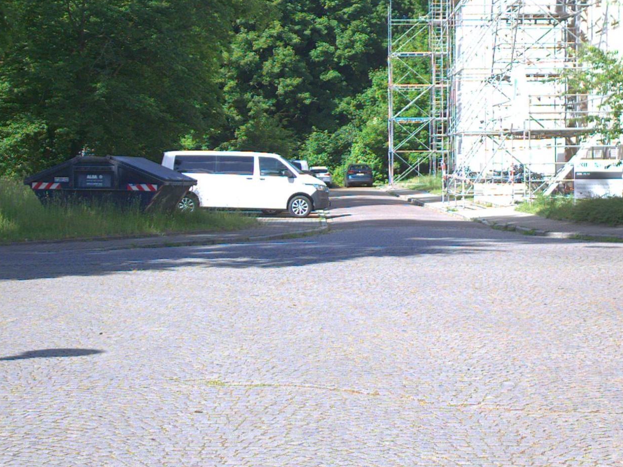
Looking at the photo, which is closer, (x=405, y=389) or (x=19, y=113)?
(x=405, y=389)

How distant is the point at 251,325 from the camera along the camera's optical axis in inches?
601

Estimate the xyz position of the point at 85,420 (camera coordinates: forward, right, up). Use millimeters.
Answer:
(9805, -1295, -1070)

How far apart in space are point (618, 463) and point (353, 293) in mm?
10200

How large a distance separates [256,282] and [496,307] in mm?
4337

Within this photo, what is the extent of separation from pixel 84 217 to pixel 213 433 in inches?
1035

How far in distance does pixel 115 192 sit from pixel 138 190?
0.88 metres

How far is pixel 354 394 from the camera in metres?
10.6

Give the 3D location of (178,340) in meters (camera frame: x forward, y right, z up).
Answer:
(14.00, -1.09, -0.87)

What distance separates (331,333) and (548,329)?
1966 mm

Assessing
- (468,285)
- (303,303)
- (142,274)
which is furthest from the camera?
(142,274)

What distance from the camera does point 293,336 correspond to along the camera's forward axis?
46.8 feet

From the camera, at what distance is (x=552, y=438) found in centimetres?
912

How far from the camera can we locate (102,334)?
14514mm

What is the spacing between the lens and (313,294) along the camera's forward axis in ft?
60.0

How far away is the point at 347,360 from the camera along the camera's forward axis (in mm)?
12469

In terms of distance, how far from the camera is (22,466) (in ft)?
27.8

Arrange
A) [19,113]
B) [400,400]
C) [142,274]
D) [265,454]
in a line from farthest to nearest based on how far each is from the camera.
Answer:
[19,113] → [142,274] → [400,400] → [265,454]

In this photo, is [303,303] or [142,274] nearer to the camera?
[303,303]

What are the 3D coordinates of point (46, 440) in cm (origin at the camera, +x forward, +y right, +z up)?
(912, -142, -110)

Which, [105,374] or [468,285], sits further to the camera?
[468,285]

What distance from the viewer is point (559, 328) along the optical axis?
584 inches

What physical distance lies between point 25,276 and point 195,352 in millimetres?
9179
